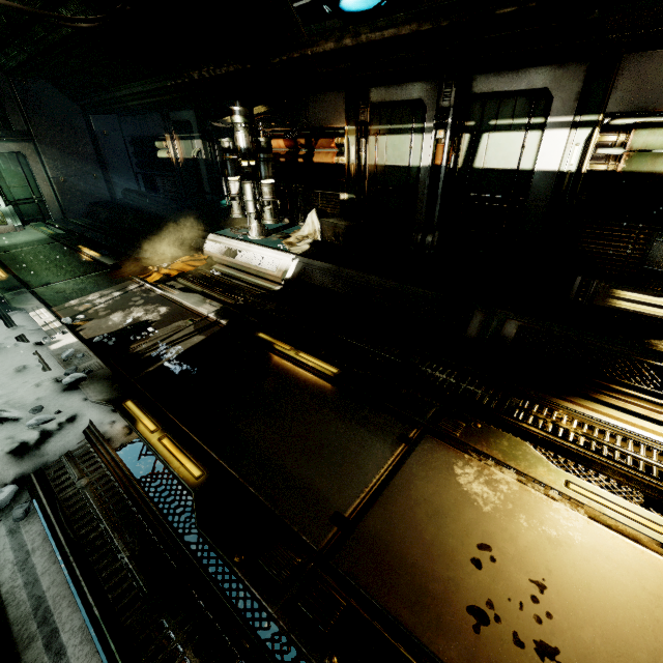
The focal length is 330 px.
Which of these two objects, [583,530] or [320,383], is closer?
[583,530]

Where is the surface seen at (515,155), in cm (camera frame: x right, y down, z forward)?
(273, -260, 491)

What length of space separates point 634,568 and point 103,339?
577 centimetres

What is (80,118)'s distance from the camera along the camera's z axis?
36.9 ft

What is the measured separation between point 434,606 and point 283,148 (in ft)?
28.3

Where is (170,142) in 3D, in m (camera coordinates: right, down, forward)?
(-5.08, -5.97, 10.46)

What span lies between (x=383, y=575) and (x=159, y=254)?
778 cm

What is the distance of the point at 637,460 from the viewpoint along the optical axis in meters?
2.72

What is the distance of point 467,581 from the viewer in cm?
200

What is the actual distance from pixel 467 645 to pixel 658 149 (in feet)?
18.6

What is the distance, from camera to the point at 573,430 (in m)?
2.97

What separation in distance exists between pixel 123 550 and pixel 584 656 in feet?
8.93

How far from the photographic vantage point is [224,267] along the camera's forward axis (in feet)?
22.9

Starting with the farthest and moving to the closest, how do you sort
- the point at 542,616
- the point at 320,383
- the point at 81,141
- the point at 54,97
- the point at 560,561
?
the point at 81,141
the point at 54,97
the point at 320,383
the point at 560,561
the point at 542,616

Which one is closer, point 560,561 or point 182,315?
point 560,561

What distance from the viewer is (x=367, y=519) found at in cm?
234

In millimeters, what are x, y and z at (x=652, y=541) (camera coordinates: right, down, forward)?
(2087, 1366, 2158)

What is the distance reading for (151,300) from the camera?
5.62m

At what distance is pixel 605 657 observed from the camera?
5.59 ft

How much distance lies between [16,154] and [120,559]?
45.2 feet

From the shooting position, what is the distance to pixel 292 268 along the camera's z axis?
6.08m

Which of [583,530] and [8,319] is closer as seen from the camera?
[583,530]

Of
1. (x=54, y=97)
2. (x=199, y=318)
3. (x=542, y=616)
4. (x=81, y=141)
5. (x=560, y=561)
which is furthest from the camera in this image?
(x=81, y=141)
